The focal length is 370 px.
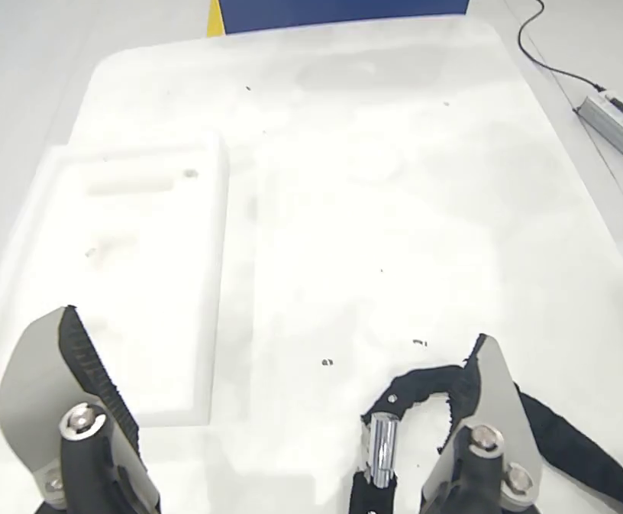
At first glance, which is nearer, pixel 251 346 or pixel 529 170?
pixel 251 346

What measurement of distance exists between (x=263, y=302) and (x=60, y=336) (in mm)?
249

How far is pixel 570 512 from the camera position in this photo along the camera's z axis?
22.9 centimetres

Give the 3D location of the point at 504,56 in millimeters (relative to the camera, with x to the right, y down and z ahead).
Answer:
(258, -267, 538)

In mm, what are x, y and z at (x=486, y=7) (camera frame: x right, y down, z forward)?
(791, -1124, 1825)

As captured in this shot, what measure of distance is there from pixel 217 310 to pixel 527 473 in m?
0.288

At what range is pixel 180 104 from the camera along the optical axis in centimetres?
50.8

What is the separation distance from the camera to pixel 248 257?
14.38 inches

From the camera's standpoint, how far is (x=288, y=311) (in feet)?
1.082

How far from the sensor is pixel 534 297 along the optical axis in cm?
33.1

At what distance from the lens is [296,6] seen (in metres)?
0.637

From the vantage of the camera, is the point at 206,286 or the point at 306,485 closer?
the point at 306,485

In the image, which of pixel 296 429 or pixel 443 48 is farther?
pixel 443 48

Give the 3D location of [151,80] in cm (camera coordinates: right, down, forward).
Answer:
(-22.7, -24.9, 54.2)

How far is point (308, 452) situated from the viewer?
258mm

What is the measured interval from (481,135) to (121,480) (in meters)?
0.488

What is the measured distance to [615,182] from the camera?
1.216 m

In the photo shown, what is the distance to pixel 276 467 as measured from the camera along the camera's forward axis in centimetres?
25.2

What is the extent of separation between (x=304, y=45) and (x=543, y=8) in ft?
5.978

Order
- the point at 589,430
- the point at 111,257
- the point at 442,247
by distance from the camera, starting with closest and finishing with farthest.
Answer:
the point at 589,430 < the point at 111,257 < the point at 442,247

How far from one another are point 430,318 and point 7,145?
1.785 metres

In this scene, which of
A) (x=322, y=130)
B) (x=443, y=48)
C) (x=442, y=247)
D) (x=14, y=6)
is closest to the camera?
(x=442, y=247)

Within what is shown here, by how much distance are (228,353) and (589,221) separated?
0.375 meters
